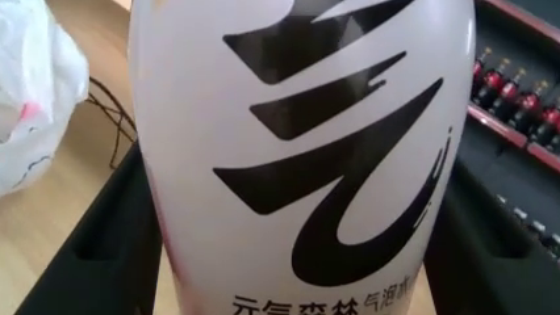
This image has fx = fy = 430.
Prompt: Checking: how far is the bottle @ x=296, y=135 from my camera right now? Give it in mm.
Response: 69

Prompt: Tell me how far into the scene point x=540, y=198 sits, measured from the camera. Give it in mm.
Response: 1917

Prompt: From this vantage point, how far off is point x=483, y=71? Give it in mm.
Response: 1738

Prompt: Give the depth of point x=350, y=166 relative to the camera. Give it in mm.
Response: 73

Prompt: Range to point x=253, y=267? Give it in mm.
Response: 82

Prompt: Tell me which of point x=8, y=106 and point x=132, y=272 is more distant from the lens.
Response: point x=8, y=106

